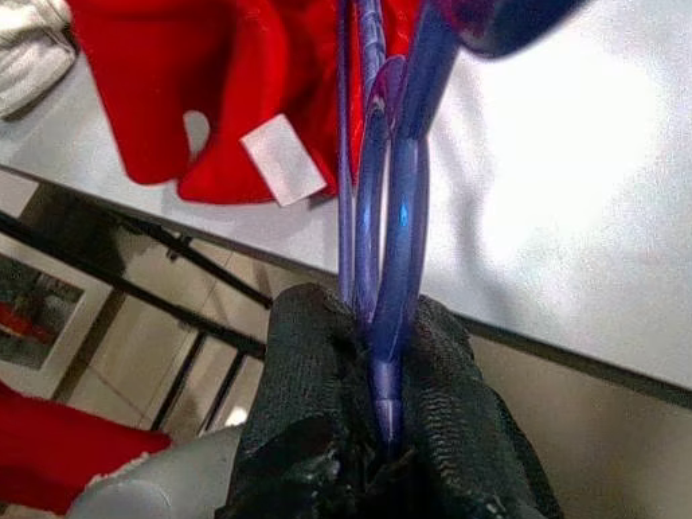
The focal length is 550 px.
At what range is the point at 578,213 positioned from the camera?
0.517 feet

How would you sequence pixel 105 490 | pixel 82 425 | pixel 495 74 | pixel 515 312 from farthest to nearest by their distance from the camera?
pixel 82 425 → pixel 105 490 → pixel 495 74 → pixel 515 312

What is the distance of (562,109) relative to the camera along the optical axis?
17.4 centimetres

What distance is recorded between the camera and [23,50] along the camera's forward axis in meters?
0.404

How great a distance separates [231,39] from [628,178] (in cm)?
14.7

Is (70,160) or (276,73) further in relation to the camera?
(70,160)

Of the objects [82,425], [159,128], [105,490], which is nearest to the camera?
[159,128]

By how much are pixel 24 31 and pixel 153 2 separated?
0.964 feet

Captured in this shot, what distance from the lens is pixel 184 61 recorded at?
0.203 metres

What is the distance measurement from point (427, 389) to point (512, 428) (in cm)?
1.1

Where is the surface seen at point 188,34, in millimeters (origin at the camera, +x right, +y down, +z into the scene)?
(-58, -82, 195)

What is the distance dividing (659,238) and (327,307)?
10.6 centimetres

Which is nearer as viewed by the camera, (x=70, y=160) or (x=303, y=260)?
(x=303, y=260)

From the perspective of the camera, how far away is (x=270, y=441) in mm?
59

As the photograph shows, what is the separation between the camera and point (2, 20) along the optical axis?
389 mm

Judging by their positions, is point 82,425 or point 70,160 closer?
point 70,160

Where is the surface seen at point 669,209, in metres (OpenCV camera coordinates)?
(0.085, -0.013, 0.145)

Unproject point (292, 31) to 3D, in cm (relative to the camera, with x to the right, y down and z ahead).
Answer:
(-2.1, -8.7, 20.6)

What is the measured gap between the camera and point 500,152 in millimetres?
179

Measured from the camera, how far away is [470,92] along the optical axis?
193mm

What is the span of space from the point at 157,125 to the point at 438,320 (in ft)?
0.617

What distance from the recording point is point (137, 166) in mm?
247

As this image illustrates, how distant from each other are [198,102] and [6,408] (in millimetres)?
738
